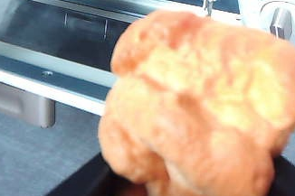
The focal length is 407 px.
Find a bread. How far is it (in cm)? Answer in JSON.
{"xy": [206, 112], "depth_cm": 9.5}
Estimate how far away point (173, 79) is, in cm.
9.9
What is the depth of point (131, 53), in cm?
11.0
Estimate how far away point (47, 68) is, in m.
0.246
